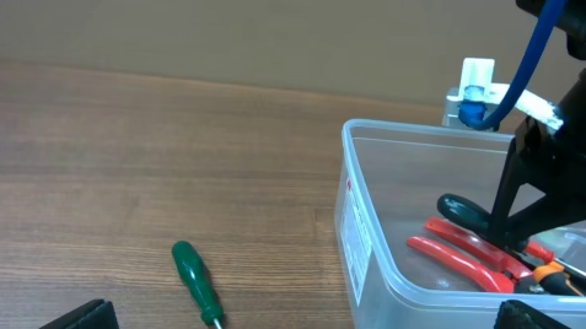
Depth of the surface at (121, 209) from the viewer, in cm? The surface at (121, 209) sits about 35.1 cm away.
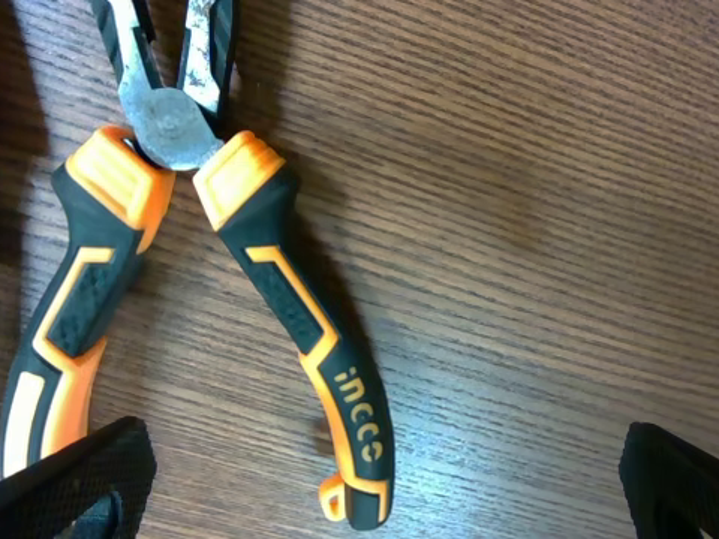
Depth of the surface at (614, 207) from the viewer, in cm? The surface at (614, 207) sits about 12.4 cm away.
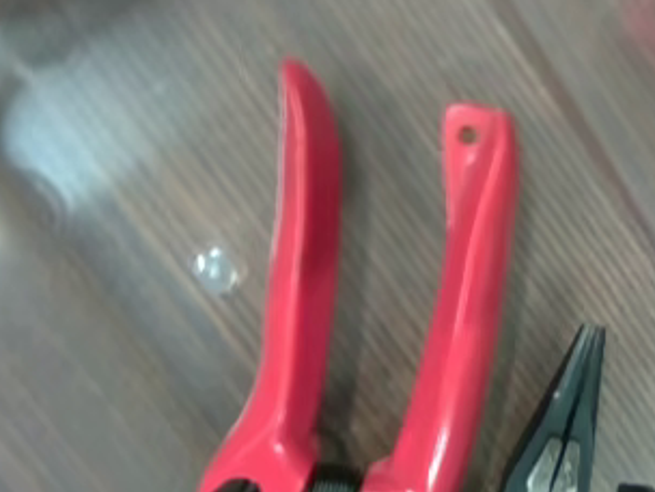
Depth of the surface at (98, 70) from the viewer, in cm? The surface at (98, 70) sits about 15.4 cm away.
